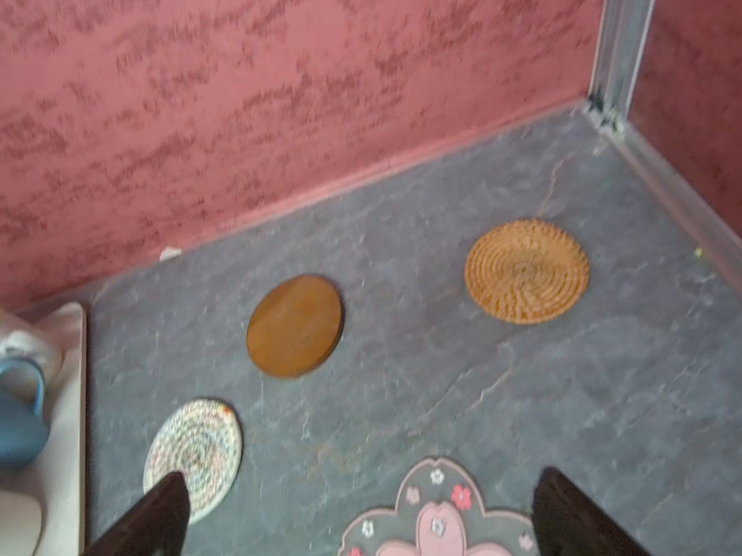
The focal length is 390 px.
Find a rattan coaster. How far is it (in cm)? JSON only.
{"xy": [526, 270], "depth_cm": 36.7}
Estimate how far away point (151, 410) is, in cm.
42.7
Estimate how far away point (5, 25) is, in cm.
35.2
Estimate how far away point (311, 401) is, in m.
0.372
